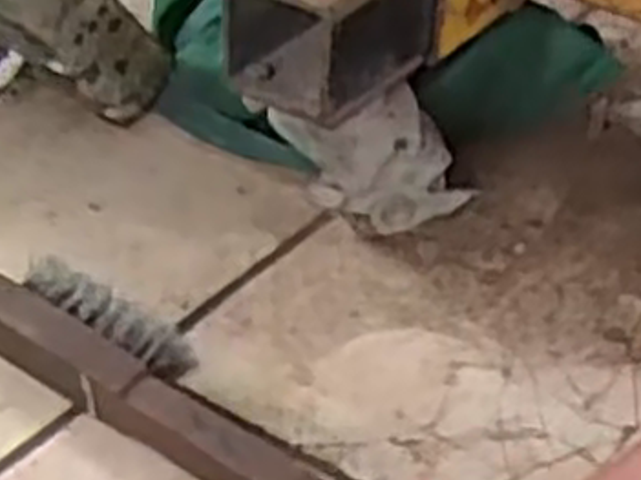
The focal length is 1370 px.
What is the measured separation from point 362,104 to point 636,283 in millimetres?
181

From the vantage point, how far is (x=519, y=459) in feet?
2.036

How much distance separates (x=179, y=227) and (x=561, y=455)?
0.245 meters

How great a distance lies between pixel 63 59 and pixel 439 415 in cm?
28.8

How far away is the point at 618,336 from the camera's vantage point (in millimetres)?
698

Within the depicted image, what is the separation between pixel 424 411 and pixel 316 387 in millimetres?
53

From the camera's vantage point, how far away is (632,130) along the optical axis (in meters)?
0.850

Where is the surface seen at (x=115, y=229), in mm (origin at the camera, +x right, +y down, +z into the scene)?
(-111, -6, 746)

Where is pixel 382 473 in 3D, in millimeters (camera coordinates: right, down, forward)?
(28, 104, 614)

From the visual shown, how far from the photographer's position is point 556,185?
799 mm

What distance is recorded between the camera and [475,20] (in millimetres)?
731

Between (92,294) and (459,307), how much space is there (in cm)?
18.8

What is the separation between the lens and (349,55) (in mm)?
660

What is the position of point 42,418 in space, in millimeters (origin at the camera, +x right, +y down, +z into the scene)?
(-125, 81, 627)

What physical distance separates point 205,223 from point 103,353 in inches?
6.18

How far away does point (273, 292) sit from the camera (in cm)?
71.2

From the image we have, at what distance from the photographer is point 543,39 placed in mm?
795

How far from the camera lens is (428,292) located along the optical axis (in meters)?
0.717
